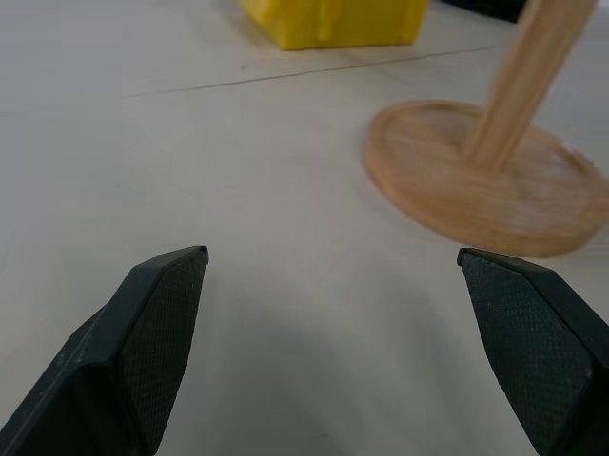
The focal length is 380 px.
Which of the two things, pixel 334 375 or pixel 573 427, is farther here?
pixel 334 375

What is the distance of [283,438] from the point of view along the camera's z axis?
0.098 metres

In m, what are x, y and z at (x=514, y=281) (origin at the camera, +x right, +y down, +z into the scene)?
(0.044, 0.011, 0.078)

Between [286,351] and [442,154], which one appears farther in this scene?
[442,154]

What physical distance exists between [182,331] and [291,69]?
0.248 m

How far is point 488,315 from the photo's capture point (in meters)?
0.087

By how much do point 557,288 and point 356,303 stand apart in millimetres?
69

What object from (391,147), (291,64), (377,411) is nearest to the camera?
(377,411)

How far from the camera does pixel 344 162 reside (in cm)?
20.6

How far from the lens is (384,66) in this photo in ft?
1.027

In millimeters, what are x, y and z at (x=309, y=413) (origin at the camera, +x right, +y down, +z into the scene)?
(1, 52, 105)

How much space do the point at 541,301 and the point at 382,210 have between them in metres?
0.114

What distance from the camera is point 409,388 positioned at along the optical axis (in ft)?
0.365

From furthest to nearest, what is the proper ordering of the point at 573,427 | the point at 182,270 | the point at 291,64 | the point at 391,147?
the point at 291,64 > the point at 391,147 > the point at 182,270 > the point at 573,427

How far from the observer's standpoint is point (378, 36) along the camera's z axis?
1.097 feet

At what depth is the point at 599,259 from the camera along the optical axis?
0.173 metres

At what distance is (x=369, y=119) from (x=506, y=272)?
18.2 cm

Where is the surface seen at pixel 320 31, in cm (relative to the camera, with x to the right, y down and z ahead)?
(1.3, -16.2, 30.4)

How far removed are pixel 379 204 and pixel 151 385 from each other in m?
0.139

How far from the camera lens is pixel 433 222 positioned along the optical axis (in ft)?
0.556

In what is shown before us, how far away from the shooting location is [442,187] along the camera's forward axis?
18.0 cm

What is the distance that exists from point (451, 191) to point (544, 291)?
0.114 m

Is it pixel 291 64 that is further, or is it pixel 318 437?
pixel 291 64
